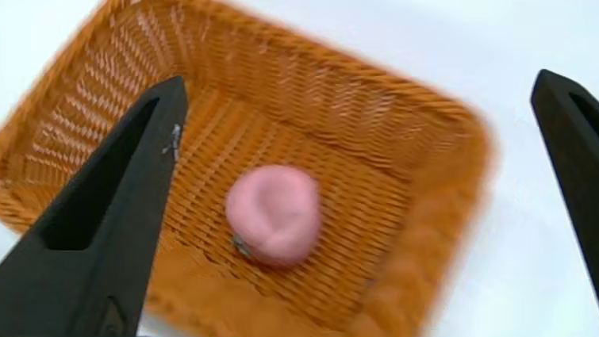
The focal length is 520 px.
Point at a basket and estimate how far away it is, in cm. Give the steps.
Position in the image: (319, 323)
Endpoints: (31, 90), (442, 277)
Apparent size = √((442 - 31)² + (277 - 90)²) = 452 px
Real size ≈ 32.8 cm
Distance = focal length · real size / apparent size = 520 · 32.8 / 452 = 37.7 cm
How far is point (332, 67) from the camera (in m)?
0.396
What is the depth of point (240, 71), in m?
0.448
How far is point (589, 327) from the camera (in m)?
0.415
